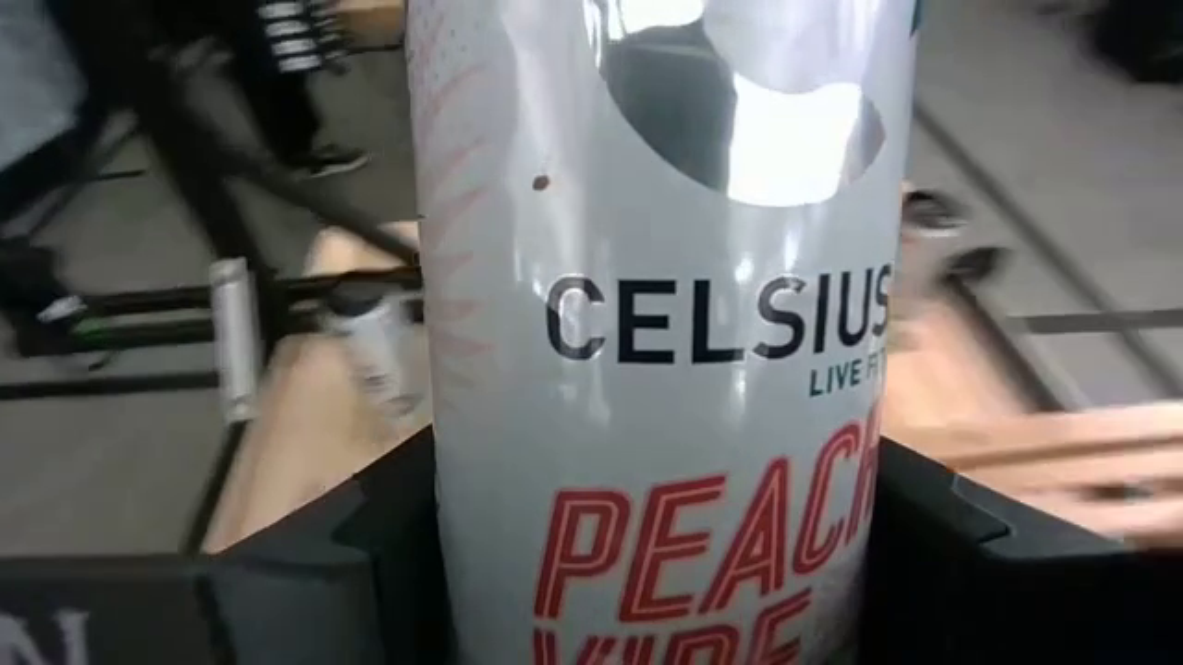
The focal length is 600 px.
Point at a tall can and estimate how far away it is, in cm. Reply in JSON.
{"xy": [662, 139], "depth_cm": 5.2}
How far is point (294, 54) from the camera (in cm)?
156.4
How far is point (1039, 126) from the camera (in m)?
2.478
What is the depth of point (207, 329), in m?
0.650
